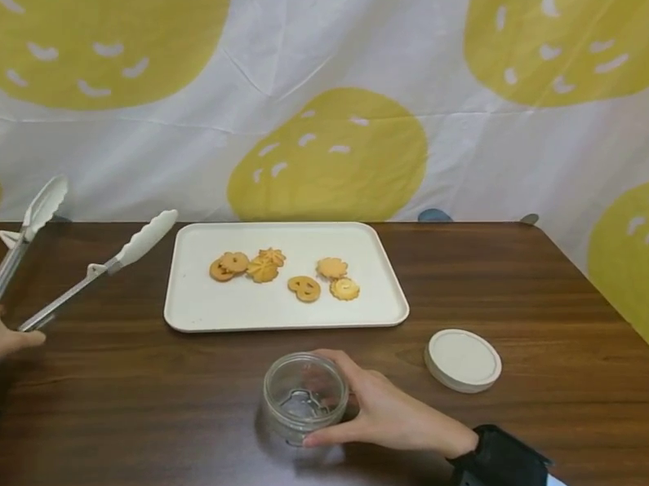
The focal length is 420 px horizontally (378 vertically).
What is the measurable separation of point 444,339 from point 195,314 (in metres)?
0.29

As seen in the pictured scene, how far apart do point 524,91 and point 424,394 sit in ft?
1.48

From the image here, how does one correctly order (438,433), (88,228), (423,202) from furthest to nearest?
(423,202) > (88,228) > (438,433)

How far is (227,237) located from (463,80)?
1.289 ft

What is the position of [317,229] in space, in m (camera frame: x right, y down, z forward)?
(-0.012, -0.024, 0.654)

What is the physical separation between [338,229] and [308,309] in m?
0.18

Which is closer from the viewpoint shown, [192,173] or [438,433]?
[438,433]

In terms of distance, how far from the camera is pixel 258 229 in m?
0.63

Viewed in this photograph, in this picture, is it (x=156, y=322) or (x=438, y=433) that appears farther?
(x=156, y=322)

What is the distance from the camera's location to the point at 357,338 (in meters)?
0.52

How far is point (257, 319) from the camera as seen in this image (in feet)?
1.65

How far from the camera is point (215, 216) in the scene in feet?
2.12

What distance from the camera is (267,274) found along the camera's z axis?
0.56 meters

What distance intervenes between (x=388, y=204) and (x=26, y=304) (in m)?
0.54

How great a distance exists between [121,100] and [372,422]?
0.48 metres

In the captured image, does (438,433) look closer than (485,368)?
Yes

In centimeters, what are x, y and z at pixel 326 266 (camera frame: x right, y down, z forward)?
(0.1, 3.7, 59.2)

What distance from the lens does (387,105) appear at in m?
0.57

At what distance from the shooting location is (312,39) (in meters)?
0.47

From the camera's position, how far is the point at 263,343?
49.1cm

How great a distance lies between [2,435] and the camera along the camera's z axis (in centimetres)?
36.0

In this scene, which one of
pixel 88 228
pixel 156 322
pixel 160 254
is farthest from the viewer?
pixel 88 228

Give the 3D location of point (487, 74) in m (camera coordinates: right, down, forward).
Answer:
(0.206, -0.238, 0.568)
